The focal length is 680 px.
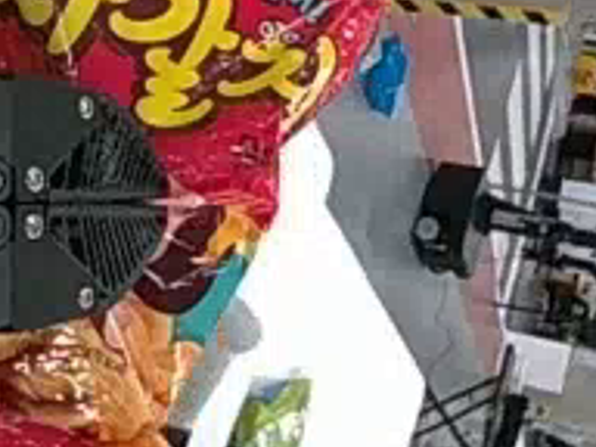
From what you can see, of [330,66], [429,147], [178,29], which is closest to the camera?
[178,29]

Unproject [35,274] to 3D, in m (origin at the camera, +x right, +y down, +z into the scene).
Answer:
(-0.070, 0.014, 0.193)

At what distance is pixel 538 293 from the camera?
8835 millimetres

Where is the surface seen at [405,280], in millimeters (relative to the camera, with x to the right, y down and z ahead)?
(646, 342, 3990)

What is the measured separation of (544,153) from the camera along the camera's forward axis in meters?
8.36

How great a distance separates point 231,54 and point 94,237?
3.50 inches

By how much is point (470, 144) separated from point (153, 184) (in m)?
4.79

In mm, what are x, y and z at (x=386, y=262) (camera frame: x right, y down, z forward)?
(488, 210, 3649)

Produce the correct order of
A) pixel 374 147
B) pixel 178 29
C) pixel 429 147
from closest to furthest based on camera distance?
pixel 178 29, pixel 374 147, pixel 429 147

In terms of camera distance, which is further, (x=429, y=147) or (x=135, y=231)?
(x=429, y=147)

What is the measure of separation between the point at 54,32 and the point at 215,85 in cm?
5.9

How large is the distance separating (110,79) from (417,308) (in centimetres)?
427.7

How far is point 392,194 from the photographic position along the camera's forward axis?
3.52 metres

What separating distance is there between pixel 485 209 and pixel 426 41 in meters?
1.10

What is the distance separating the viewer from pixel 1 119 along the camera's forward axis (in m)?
0.18

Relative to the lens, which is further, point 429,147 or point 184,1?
point 429,147

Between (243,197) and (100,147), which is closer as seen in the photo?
(100,147)

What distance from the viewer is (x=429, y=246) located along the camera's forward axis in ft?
12.65

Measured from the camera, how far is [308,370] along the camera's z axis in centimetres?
91.7

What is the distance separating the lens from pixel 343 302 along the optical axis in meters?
0.98

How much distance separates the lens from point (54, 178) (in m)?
0.20

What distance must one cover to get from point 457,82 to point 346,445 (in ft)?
11.65

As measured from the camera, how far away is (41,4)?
0.743 feet
